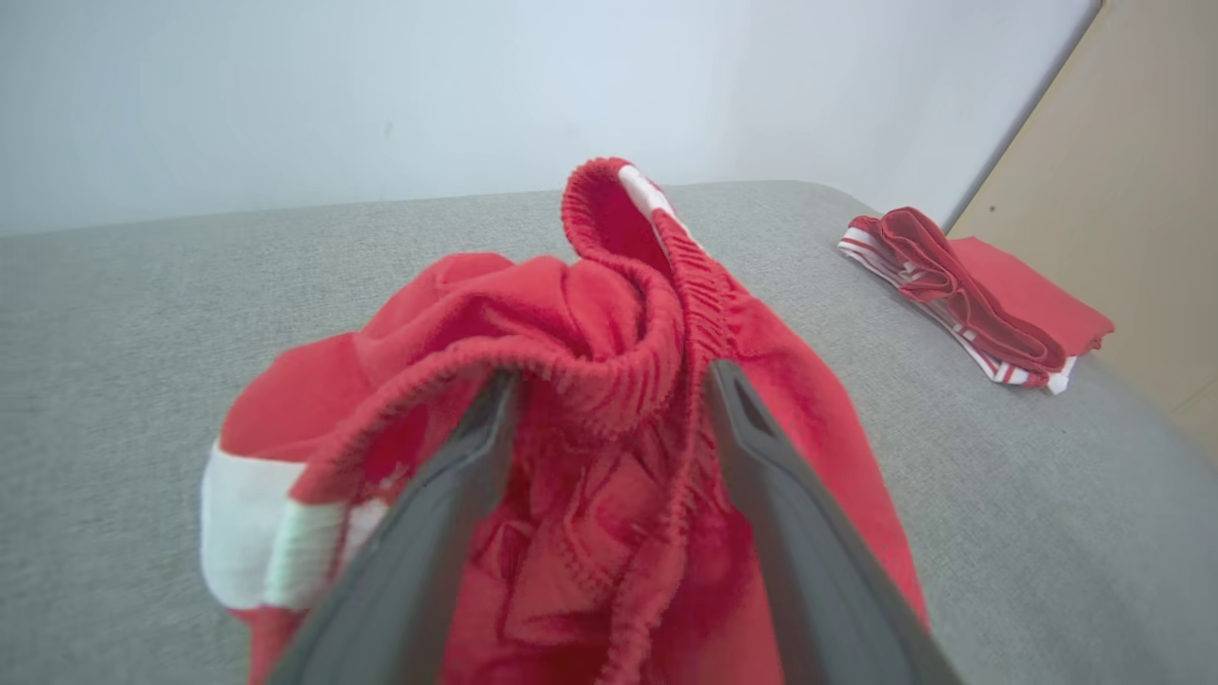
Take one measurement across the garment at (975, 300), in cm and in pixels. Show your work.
Actual size ≈ 17.0 cm
Edge pixels: (853, 220), (1073, 364)
Apparent size = √((1073 - 853)² + (364 - 220)²) = 263 px
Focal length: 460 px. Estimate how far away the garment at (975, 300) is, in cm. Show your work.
Distance from the camera = focal length × actual size / apparent size = 460 × 17.0 / 263 = 29.7 cm
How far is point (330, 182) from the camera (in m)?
0.416
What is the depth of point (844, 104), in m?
0.684
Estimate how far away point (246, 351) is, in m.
0.180
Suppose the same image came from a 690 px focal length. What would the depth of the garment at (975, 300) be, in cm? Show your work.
Distance from the camera = focal length × actual size / apparent size = 690 × 17.0 / 263 = 44.6 cm
